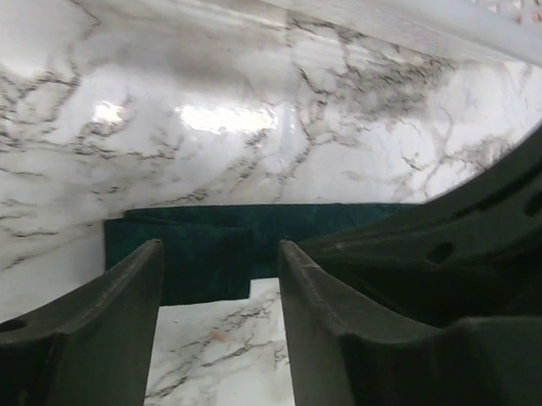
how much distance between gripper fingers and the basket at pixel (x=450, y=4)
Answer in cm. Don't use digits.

twelve centimetres

